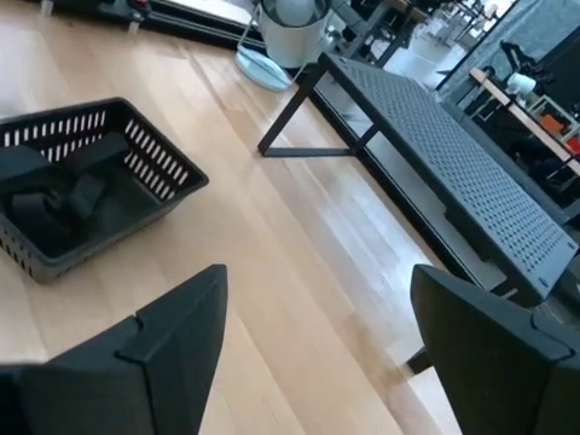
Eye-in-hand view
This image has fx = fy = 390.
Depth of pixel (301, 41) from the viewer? ~590 mm.
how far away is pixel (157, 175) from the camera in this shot ~353 mm.
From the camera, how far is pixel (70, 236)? ~294 mm.
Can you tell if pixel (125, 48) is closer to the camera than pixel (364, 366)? No.
